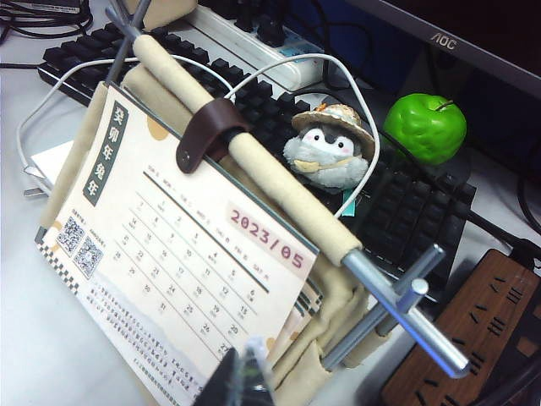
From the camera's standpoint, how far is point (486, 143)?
0.526 metres

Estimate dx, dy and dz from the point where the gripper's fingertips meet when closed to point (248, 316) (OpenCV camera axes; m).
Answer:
(-0.002, 0.011, 0.065)

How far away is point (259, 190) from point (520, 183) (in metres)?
0.416

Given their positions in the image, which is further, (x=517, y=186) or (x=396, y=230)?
(x=517, y=186)

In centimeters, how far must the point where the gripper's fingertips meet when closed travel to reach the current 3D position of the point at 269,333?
6.2

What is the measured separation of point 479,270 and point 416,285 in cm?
24.6

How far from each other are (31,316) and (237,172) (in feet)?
0.538

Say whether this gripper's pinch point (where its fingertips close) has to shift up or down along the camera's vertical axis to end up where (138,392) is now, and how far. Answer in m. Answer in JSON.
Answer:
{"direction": "down", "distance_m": 0.070}

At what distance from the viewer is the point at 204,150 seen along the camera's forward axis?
0.560ft

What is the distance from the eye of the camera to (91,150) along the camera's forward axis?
0.229m

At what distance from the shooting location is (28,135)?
1.096ft

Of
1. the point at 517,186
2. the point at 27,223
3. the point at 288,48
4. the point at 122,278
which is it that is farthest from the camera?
the point at 288,48

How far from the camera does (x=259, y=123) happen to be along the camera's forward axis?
37.5 cm

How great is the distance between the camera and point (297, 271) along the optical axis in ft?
0.484

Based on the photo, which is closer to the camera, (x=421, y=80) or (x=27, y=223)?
(x=27, y=223)

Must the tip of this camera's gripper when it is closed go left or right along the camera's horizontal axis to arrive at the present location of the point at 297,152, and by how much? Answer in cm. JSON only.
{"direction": "right", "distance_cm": 2.6}

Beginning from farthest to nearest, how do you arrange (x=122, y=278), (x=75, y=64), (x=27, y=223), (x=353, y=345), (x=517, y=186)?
(x=517, y=186)
(x=75, y=64)
(x=27, y=223)
(x=122, y=278)
(x=353, y=345)

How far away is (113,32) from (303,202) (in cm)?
38.7

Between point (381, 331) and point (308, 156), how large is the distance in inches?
7.30

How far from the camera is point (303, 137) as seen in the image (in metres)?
0.308

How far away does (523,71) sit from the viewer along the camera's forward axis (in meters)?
0.340

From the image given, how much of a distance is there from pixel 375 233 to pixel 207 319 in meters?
0.178

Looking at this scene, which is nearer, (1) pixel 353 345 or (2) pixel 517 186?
(1) pixel 353 345

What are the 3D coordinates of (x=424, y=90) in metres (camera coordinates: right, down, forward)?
(0.189, -0.141, 0.489)

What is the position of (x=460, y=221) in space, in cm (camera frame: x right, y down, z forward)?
(16.1, 1.7, 33.6)

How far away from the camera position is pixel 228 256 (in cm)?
16.7

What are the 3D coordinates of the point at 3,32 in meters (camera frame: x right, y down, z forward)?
(-0.302, -0.188, 0.425)
